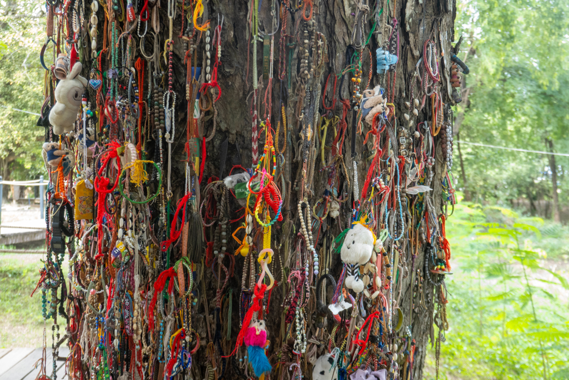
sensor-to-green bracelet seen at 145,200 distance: 77cm
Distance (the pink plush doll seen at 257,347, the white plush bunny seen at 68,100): 54cm
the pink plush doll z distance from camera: 75cm
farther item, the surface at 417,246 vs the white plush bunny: the surface at 417,246
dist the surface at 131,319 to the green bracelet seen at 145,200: 21cm
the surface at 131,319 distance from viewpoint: 79cm
